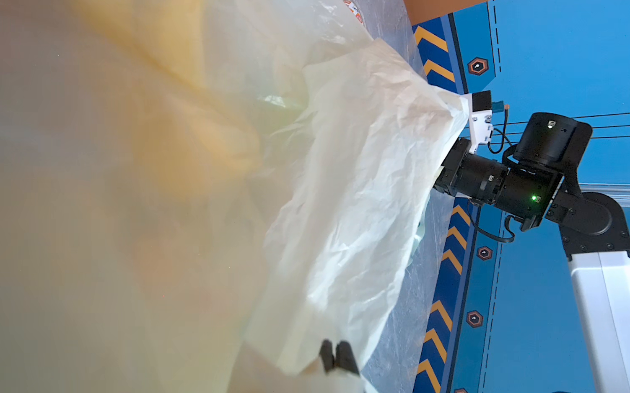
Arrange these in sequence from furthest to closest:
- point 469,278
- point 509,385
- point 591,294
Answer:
point 469,278
point 509,385
point 591,294

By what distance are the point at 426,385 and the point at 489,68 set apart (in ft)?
2.591

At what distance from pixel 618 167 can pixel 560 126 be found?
61.5cm

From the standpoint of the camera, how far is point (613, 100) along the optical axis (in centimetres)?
56.3

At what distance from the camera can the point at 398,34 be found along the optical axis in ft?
1.826

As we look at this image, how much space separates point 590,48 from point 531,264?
53.7 centimetres

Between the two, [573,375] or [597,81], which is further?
[573,375]

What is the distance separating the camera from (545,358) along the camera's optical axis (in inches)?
26.06

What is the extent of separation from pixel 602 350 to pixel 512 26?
55.3 cm

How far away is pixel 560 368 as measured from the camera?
638 mm

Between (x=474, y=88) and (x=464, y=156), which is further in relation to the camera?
(x=474, y=88)

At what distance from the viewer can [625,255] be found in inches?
11.01

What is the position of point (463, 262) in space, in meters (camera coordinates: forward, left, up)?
(0.875, -0.484, -0.200)

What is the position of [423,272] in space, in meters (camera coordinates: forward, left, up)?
(0.743, -0.298, -0.194)

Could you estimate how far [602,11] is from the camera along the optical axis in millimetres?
461

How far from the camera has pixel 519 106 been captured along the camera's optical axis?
2.194 feet

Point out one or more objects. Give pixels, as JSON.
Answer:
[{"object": "plastic bag", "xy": [336, 194]}]

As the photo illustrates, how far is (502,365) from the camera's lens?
27.55 inches
